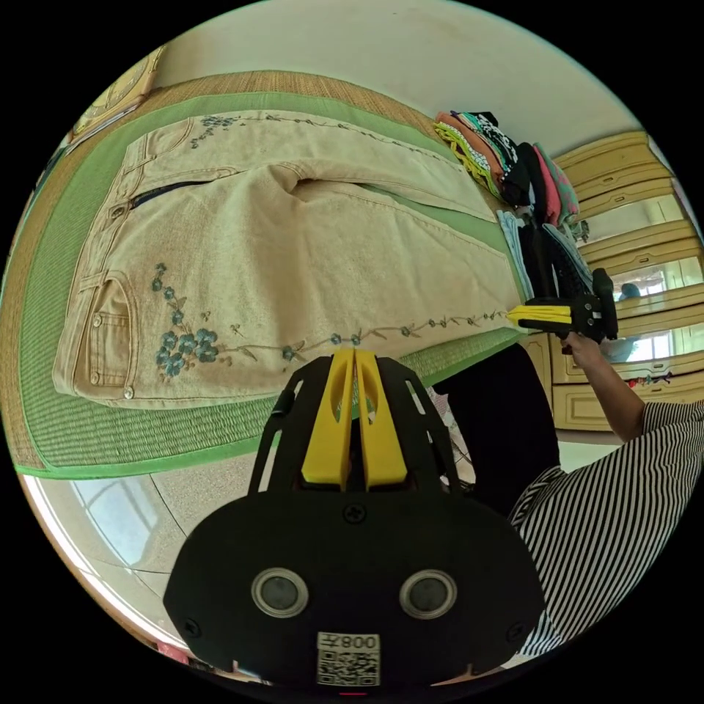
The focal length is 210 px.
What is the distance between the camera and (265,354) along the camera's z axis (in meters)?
0.17

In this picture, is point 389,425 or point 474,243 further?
point 474,243

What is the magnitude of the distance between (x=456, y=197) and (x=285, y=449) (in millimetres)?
586

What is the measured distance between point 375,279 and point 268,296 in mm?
130

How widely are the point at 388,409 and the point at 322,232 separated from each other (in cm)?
22.3

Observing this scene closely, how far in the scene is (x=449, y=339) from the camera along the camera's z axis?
27.9 centimetres

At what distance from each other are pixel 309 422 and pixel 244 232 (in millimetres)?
187

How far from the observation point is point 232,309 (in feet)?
0.54

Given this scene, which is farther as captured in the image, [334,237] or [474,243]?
[474,243]

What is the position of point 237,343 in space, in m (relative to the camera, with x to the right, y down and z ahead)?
(-0.106, -0.014, 0.166)

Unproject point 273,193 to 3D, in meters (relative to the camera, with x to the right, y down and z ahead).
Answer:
(-0.089, -0.181, 0.171)

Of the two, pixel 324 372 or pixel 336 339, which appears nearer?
pixel 324 372

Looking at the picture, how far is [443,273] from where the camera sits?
300mm

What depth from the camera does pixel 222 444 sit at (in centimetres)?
15.5

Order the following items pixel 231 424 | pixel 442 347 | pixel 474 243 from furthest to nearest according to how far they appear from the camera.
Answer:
1. pixel 474 243
2. pixel 442 347
3. pixel 231 424

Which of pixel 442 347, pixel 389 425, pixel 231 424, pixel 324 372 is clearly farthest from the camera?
pixel 442 347

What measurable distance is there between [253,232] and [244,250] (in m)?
0.02

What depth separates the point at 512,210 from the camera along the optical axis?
588mm

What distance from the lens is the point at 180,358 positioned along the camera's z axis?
0.14 m

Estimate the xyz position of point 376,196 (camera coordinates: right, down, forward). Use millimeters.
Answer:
(32, -250, 256)

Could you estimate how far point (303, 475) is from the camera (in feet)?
0.20

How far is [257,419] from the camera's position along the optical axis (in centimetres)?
16.8

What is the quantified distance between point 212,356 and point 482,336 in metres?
0.40
